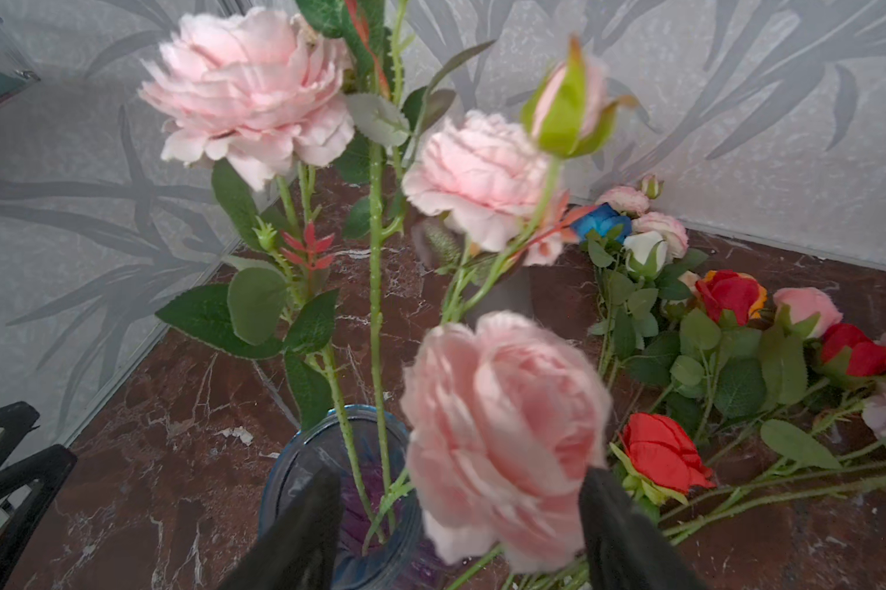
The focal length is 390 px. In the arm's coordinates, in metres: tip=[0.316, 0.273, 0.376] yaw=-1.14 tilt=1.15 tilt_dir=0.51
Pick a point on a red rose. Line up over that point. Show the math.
Red rose: at (660, 448)
Spot straight below the gripper: (519, 567)
Offset right in the image ≈ 0.140 m
Offset up in the image ≈ 0.079 m
Image right, in the arm's axes = (cos(yaw), sin(yaw)) = (cos(-1.14), sin(-1.14)) = (0.418, -0.909)
Image up, in the arm's axes = (-sin(yaw), cos(yaw)) = (0.909, 0.418)
Move = offset right × image right + offset up × image up = 0.140 × (0.418, -0.909) + 0.079 × (0.909, 0.418) = (0.130, -0.094) m
Goal = tip + move = (0.316, 0.273) + (0.130, -0.094) = (0.446, 0.179) m
Length of the move = √(0.130² + (-0.094)²) = 0.160 m
Lined up to begin with (within 0.02 m)? 0.160 ≥ 0.02, so no
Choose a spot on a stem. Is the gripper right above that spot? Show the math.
Stem: at (469, 572)
Spot straight below the gripper: (519, 567)
Offset right in the image ≈ -0.046 m
Offset up in the image ≈ -0.003 m
Image right, in the arm's axes = (cos(yaw), sin(yaw)) = (cos(-1.14), sin(-1.14)) = (0.418, -0.909)
Image up, in the arm's axes = (-sin(yaw), cos(yaw)) = (0.909, 0.418)
Move = offset right × image right + offset up × image up = -0.046 × (0.418, -0.909) + (-0.003) × (0.909, 0.418) = (-0.022, 0.041) m
Goal = tip + move = (0.316, 0.273) + (-0.022, 0.041) = (0.294, 0.314) m
Length of the move = √((-0.022)² + 0.041²) = 0.047 m
Lined up (within 0.02 m)? 0.047 ≥ 0.02, so no
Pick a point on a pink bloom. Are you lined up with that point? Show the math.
Pink bloom: at (248, 81)
Spot straight below the gripper: (519, 567)
Offset right in the image ≈ -0.065 m
Offset up in the image ≈ 0.115 m
Image right, in the arm's axes = (cos(yaw), sin(yaw)) = (cos(-1.14), sin(-1.14)) = (0.418, -0.909)
Image up, in the arm's axes = (-sin(yaw), cos(yaw)) = (0.909, 0.418)
Move = offset right × image right + offset up × image up = -0.065 × (0.418, -0.909) + 0.115 × (0.909, 0.418) = (0.077, 0.107) m
Goal = tip + move = (0.316, 0.273) + (0.077, 0.107) = (0.393, 0.380) m
Length of the move = √(0.077² + 0.107²) = 0.132 m
Lined up (within 0.02 m)? 0.132 ≥ 0.02, so no
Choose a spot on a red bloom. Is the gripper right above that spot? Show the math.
Red bloom: at (730, 290)
Spot straight below the gripper: (519, 567)
Offset right in the image ≈ 0.245 m
Offset up in the image ≈ 0.213 m
Image right, in the arm's axes = (cos(yaw), sin(yaw)) = (cos(-1.14), sin(-1.14)) = (0.418, -0.909)
Image up, in the arm's axes = (-sin(yaw), cos(yaw)) = (0.909, 0.418)
Move = offset right × image right + offset up × image up = 0.245 × (0.418, -0.909) + 0.213 × (0.909, 0.418) = (0.296, -0.134) m
Goal = tip + move = (0.316, 0.273) + (0.296, -0.134) = (0.612, 0.139) m
Length of the move = √(0.296² + (-0.134)²) = 0.325 m
Lined up (within 0.02 m)? 0.325 ≥ 0.02, so no
